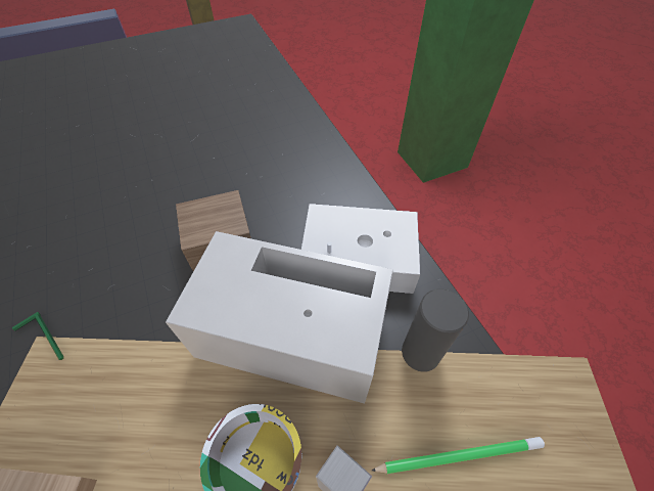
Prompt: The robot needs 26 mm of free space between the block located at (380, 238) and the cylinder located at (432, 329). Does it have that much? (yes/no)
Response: yes

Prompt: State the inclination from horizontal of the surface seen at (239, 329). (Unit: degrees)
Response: 0

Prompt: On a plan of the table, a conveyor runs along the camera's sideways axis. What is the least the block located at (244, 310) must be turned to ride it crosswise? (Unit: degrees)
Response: 75

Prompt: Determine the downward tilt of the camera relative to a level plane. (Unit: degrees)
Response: 54

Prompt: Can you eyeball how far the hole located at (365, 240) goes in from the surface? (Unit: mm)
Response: 7

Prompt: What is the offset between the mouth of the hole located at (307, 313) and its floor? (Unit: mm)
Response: 3

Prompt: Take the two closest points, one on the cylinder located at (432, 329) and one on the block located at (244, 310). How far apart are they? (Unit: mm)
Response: 23

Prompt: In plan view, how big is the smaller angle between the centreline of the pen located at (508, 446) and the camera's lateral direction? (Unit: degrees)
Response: 8

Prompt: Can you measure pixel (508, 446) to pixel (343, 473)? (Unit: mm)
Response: 149

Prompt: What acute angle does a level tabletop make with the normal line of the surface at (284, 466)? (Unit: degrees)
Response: 90

